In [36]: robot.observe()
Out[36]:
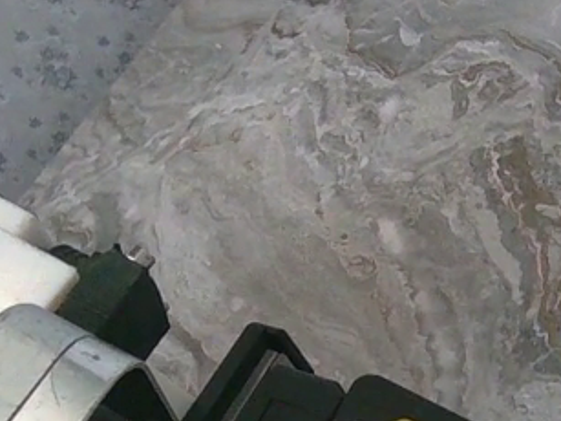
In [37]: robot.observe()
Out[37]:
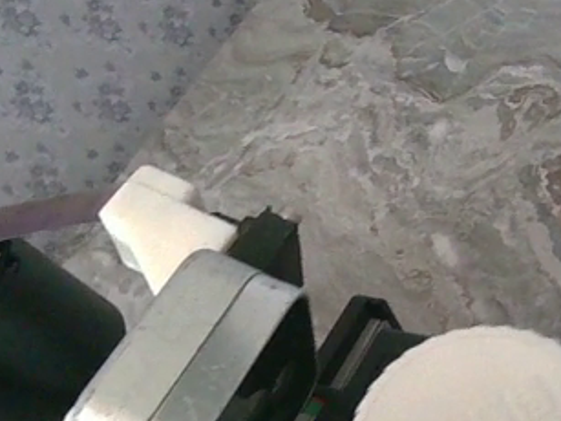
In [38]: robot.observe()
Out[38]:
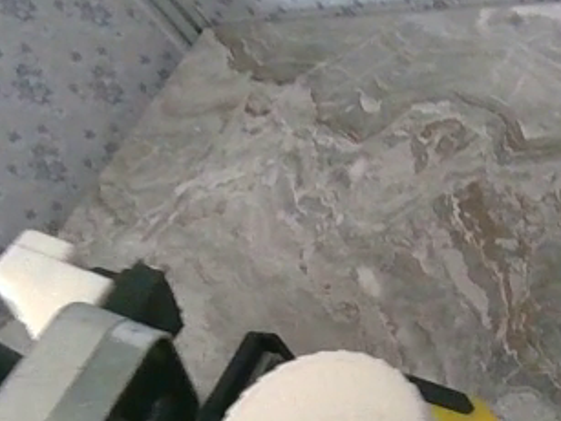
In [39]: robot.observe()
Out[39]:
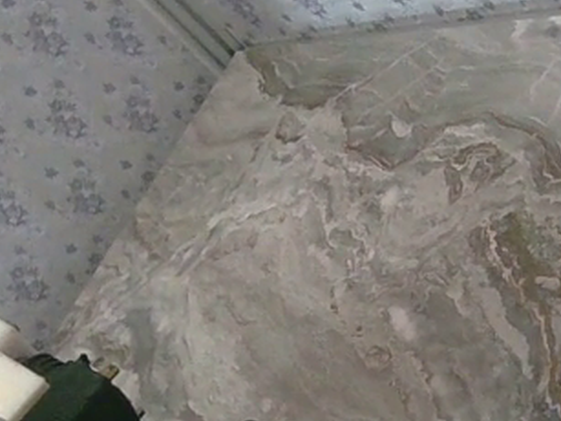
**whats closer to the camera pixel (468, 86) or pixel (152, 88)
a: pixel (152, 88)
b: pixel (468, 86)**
b

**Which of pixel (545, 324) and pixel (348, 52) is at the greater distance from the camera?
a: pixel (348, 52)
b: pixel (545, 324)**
a

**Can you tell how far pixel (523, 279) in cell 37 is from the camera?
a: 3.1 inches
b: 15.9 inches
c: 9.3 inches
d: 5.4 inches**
b

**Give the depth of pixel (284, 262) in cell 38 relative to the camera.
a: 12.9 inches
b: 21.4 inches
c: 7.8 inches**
b

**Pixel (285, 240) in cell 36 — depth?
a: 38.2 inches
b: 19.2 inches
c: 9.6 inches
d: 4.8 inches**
b

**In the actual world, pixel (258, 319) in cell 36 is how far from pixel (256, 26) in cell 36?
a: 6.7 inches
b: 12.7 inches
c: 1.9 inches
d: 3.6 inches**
b

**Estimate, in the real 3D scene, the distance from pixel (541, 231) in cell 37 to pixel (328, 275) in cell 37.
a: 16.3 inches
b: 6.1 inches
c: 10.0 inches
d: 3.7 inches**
b

